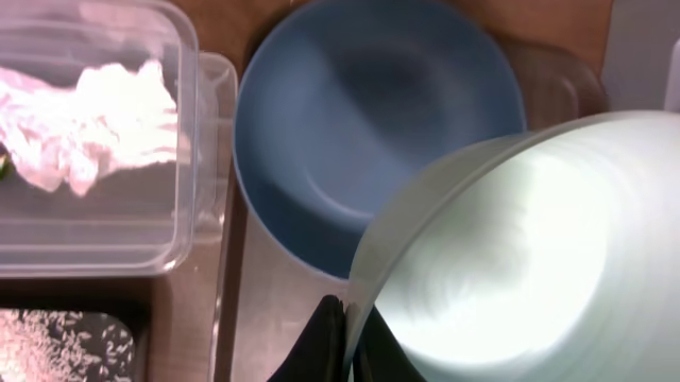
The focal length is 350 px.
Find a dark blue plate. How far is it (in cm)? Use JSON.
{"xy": [361, 139], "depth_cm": 27.6}
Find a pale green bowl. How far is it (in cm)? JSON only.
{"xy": [510, 266], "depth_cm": 12.2}
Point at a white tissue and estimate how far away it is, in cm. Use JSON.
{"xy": [86, 118], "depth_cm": 22.3}
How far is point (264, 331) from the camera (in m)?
0.277
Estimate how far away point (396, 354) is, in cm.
6.2
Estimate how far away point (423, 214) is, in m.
0.068
